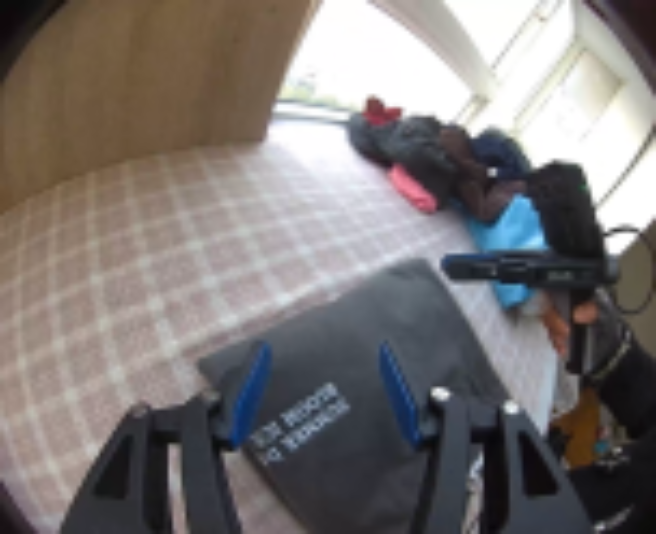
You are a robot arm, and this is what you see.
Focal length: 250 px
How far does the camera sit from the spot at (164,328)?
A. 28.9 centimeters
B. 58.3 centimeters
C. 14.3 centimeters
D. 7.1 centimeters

C

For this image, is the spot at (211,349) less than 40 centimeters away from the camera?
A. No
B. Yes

B

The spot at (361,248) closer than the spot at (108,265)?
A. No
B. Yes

A

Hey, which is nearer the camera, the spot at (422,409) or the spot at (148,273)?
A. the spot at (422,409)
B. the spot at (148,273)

A

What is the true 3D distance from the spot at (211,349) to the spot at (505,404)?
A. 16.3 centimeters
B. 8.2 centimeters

A

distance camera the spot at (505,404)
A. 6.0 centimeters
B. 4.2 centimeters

A

